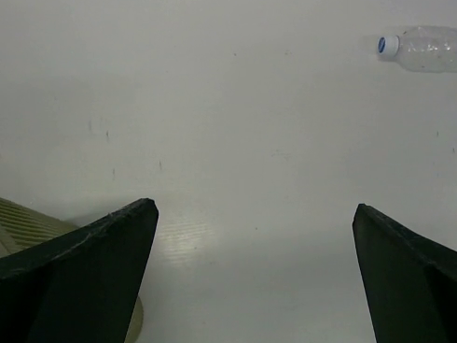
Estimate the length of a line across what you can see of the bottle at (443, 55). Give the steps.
Actual size ~ 7.3 cm
Edges: (443, 71), (445, 27)
Apparent size = sqrt((445 - 443)**2 + (71 - 27)**2) = 44 px
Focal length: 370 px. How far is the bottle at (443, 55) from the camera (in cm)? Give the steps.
Distance from the camera = focal length * actual size / apparent size = 370 * 7.3 / 44 = 61.4 cm
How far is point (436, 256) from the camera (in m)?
0.089
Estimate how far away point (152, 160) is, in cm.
51.3
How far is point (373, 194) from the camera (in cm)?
54.9
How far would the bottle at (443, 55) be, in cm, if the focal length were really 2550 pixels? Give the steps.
Distance from the camera = focal length * actual size / apparent size = 2550 * 7.3 / 44 = 423.1 cm
